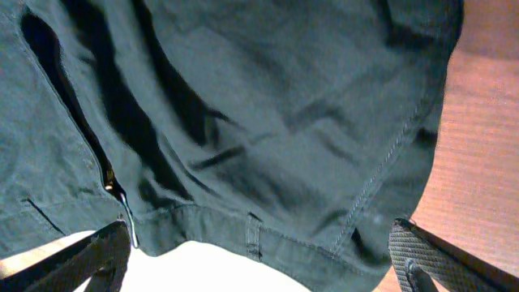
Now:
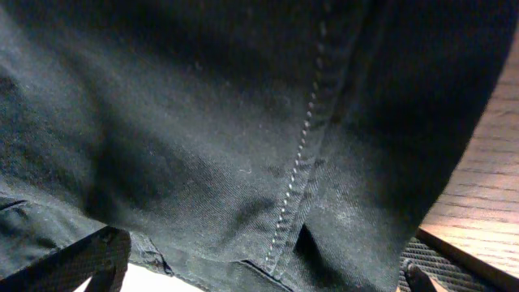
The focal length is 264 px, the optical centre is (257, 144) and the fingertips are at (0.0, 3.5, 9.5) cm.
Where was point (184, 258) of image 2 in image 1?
[278, 247]
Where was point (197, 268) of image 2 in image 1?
[283, 254]
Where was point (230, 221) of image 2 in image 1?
[320, 220]
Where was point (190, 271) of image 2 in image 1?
[277, 256]
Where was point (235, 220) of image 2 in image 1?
[325, 219]
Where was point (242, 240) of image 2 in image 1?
[327, 230]
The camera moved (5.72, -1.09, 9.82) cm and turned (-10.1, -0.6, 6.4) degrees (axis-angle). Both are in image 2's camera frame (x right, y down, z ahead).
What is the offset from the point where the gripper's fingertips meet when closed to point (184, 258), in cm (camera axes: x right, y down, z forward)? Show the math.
In image 1: (278, 247)
Lens distortion: small
Corrected for the turn = (278, 247) rotated by (10.1, 0.6, -6.4) degrees = (288, 194)
Shift in x = 288 − 184 = 104 px
Pixels from centre = 288 − 257 = 31 px
Depth = (focal length × move right − pixels from centre × move ahead) ÷ shift = (264 × 5.72 − 31 × 9.82) ÷ 104 = (1510.08 − 304.42) ÷ 104 = 1205.66 ÷ 104 = 11.6 cm
Right of the camera = (x − centre x) × depth ÷ focal length = (184 − 257) × 11.6 ÷ 264 = -3.2 cm
Down from the camera = (y − centre y) × depth ÷ focal length = (258 − 144) × 11.6 ÷ 264 = 5.0 cm
From the fingertips = (right, down, depth) − fingertips = (-3.2, 5.0, 11.6) − (0.0, 3.5, 9.5) = (-3.2, 1.5, 2.1) cm
Between the fingers? no
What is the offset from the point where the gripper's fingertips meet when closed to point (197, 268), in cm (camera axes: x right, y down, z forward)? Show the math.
In image 1: (283, 254)
Lens distortion: small
Corrected for the turn = (283, 254) rotated by (10.1, 0.6, -6.4) degrees = (293, 199)
Shift in x = 293 − 197 = 96 px
Pixels from centre = 293 − 257 = 36 px
Depth = (focal length × move right − pixels from centre × move ahead) ÷ shift = (264 × 5.72 − 36 × 9.82) ÷ 96 = (1510.08 − 353.52) ÷ 96 = 1156.56 ÷ 96 = 12.0 cm
Right of the camera = (x − centre x) × depth ÷ focal length = (197 − 257) × 12.0 ÷ 264 = -2.7 cm
Down from the camera = (y − centre y) × depth ÷ focal length = (268 − 144) × 12.0 ÷ 264 = 5.6 cm
From the fingertips = (right, down, depth) − fingertips = (-2.7, 5.6, 12.0) − (0.0, 3.5, 9.5) = (-2.7, 2.1, 2.5) cm
Between the fingers? no
